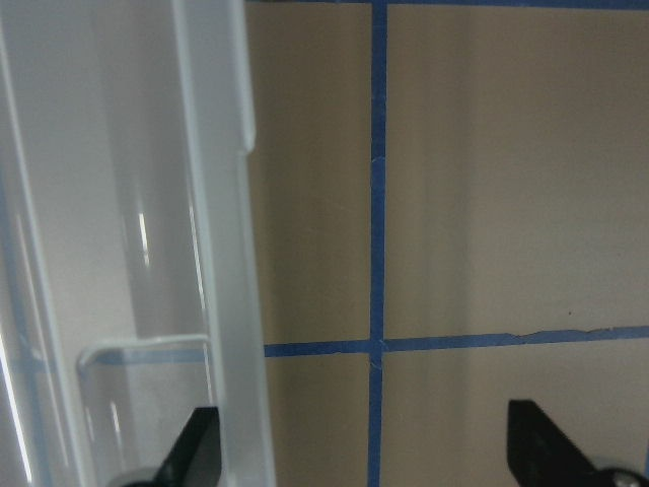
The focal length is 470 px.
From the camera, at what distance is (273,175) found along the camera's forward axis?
0.32 meters

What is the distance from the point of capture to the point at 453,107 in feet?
1.04

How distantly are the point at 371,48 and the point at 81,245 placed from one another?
9.09 inches

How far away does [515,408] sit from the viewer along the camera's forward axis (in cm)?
14.0

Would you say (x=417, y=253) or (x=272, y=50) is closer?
(x=272, y=50)

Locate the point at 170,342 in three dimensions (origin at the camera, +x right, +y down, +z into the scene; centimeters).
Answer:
(-11.0, 7.0, 33.4)

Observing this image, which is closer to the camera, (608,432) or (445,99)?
(445,99)

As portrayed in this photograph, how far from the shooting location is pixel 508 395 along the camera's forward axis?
1.214ft

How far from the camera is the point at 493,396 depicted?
14.52 inches

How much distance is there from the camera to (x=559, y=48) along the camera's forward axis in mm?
317

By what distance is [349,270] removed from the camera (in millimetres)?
336

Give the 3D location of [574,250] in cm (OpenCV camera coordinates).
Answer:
(18.4, 0.5, 34.9)

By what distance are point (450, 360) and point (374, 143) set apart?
0.568 feet

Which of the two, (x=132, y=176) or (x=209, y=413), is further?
(x=132, y=176)

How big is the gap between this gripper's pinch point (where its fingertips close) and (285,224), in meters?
0.18

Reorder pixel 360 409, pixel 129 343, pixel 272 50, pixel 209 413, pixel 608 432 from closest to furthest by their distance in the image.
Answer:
pixel 209 413
pixel 272 50
pixel 129 343
pixel 360 409
pixel 608 432

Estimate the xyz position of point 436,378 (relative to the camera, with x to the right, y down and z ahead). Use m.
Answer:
(0.084, 0.104, 0.361)

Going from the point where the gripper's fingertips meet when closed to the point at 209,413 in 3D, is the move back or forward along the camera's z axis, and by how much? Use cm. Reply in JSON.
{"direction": "back", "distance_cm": 2.2}

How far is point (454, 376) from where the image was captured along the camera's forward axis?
362 mm

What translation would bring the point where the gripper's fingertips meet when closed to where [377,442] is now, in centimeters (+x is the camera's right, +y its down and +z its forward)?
(2.8, 9.8, 20.7)

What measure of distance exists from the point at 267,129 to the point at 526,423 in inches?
9.39

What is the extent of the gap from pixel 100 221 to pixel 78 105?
0.245 ft

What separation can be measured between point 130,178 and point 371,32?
18.3 centimetres

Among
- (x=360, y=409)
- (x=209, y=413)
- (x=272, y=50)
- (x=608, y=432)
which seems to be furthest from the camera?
(x=608, y=432)

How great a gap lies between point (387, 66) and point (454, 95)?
0.05 m

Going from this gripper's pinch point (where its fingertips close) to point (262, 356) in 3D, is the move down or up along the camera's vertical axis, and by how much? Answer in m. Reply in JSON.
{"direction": "down", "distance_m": 0.025}

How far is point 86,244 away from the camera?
0.31 meters
